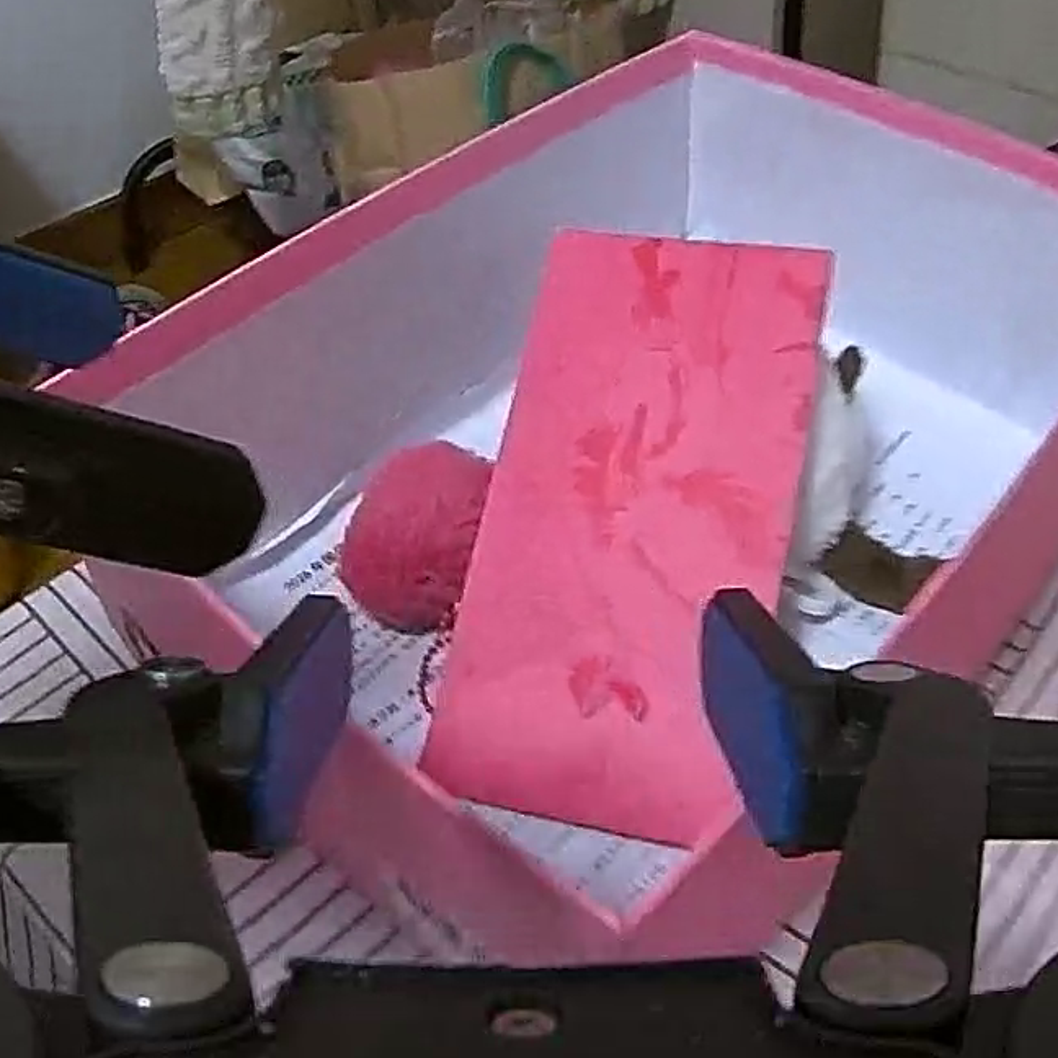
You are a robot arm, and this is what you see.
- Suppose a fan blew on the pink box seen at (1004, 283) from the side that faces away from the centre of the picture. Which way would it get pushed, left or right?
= left
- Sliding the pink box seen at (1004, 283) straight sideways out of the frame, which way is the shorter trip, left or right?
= right
